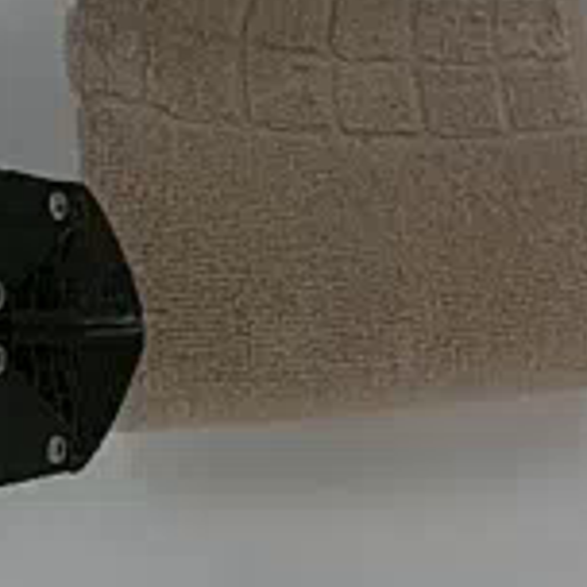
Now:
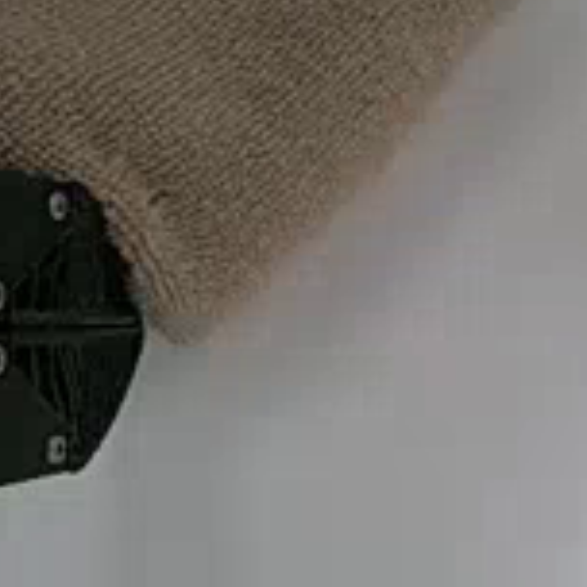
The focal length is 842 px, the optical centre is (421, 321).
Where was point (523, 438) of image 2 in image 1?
out of view
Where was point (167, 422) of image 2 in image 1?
[567, 434]
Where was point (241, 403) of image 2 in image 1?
out of view
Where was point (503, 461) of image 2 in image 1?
out of view
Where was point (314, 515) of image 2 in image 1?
out of view
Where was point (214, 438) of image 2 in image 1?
out of view
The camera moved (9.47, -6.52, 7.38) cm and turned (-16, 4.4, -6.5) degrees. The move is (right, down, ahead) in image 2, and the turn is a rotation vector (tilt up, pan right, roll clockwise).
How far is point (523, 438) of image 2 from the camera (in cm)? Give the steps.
Same point in image 1: out of view, so can't triangulate
Depth: about 25.1 cm
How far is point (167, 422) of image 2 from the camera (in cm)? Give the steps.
Same point in image 1: (567, 434)
Lens distortion: small
Corrected for the turn = (567, 434) rotated by (16, -4.4, 6.5) degrees = (501, 210)
Disparity in x = 501 - 167 = 334 px
Pixels from centre = 501 - 421 = 80 px
Depth = (focal length * move right - pixels from centre * move ahead) / disparity = (842 * 9.47 - 80 * 7.38) / 334 = (7973.74 - 590.4) / 334 = 7383.34 / 334 = 22.1 cm
